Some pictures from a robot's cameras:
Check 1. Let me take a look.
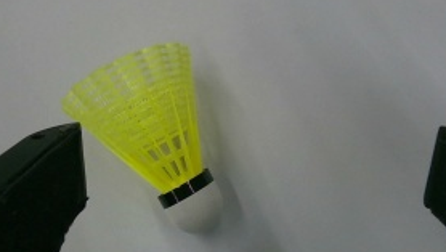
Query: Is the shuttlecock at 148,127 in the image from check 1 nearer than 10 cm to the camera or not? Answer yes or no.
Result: No.
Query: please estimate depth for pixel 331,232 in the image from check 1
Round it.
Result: 17 cm.
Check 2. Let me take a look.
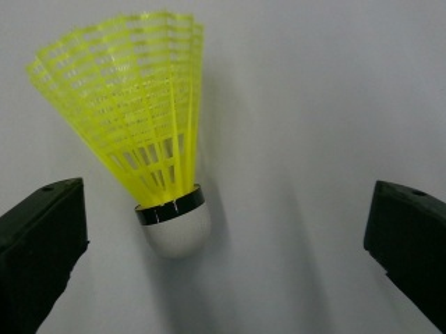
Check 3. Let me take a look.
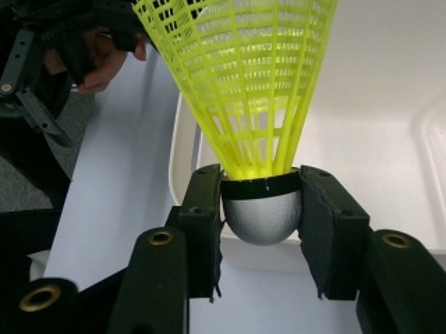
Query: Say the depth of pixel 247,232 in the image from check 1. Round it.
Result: 17 cm.
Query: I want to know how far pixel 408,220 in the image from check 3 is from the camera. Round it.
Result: 28 cm.
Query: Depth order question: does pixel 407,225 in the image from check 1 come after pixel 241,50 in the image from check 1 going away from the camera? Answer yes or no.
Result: No.
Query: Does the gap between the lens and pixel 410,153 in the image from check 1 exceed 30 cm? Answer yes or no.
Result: No.
